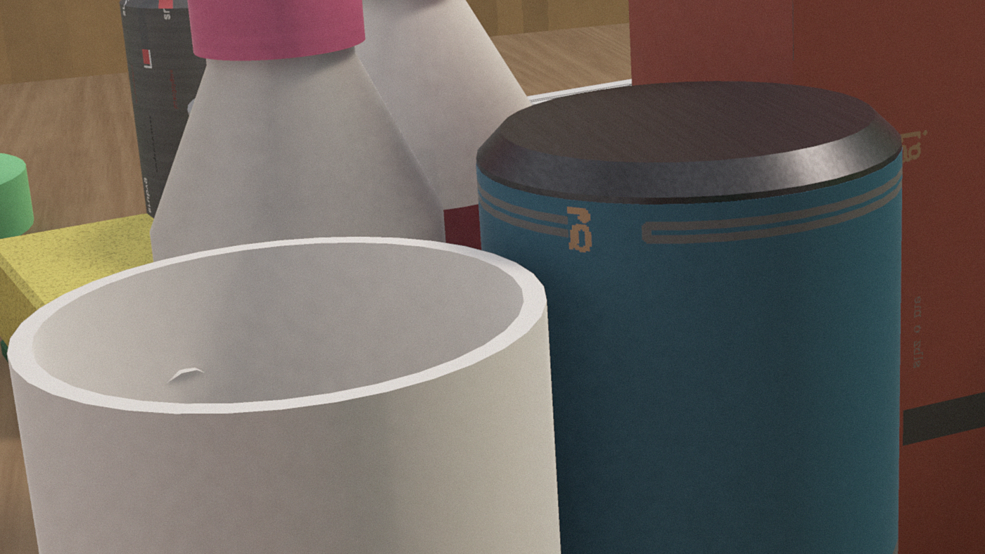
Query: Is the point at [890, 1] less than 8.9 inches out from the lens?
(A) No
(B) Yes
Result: (A)
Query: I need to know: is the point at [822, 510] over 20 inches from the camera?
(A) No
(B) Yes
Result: (A)
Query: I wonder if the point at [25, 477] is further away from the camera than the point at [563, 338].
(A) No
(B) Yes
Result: (B)
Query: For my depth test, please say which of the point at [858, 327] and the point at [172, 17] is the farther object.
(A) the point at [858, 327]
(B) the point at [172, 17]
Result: (B)
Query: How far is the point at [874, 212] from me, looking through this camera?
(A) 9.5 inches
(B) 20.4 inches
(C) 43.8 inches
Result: (A)
